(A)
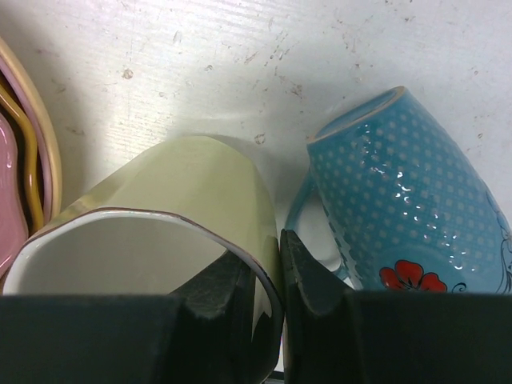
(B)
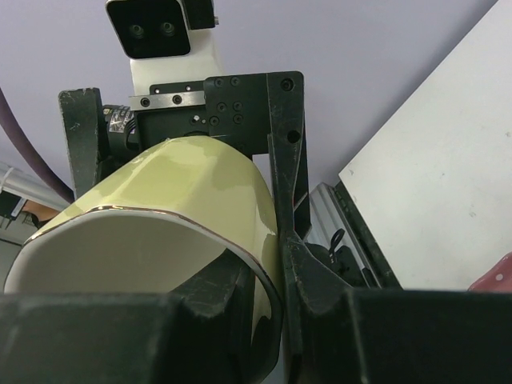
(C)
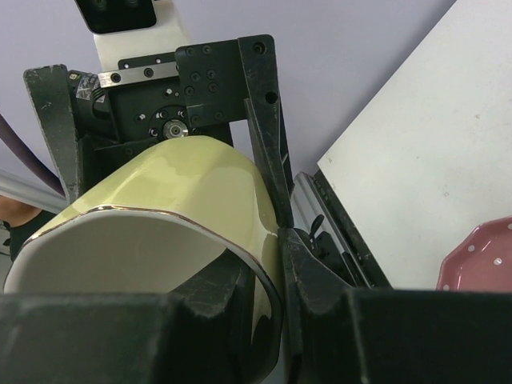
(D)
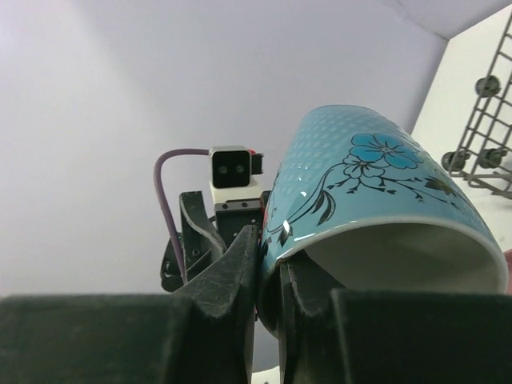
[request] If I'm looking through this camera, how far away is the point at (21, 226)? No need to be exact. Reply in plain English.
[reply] Roughly 736 millimetres from the viewpoint.
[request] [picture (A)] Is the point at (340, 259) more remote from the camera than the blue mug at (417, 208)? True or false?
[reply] true
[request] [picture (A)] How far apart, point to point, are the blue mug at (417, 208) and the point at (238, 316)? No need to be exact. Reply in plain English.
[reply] My estimate is 98 millimetres.
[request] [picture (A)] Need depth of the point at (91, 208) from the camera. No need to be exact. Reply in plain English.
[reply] 97 millimetres, roughly.
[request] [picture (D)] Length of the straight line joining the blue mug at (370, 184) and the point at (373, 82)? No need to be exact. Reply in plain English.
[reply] Around 794 millimetres.
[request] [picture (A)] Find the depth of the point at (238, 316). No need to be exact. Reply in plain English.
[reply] Approximately 69 millimetres.
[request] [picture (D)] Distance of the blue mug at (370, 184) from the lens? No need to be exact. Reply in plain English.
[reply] The camera is 105 millimetres from the blue mug at (370, 184).
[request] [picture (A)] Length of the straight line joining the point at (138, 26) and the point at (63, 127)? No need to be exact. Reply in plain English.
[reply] My estimate is 70 millimetres.
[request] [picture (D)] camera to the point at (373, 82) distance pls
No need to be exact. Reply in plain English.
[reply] About 813 millimetres.
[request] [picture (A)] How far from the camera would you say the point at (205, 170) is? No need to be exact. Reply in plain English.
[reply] Roughly 134 millimetres from the viewpoint.
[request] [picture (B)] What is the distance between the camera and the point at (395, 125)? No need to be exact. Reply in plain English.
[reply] The camera is 645 millimetres from the point at (395, 125).
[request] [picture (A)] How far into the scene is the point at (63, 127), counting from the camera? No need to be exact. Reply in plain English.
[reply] 197 millimetres from the camera.
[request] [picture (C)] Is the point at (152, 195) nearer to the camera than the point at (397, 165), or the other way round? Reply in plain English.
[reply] The point at (152, 195) is nearer.
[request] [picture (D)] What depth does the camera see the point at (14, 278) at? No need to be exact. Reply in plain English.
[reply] About 739 millimetres from the camera.
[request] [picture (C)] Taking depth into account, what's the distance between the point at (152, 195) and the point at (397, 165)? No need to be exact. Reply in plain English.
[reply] Around 523 millimetres, point to point.
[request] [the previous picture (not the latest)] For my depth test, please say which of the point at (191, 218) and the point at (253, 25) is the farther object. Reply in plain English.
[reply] That's the point at (253, 25).
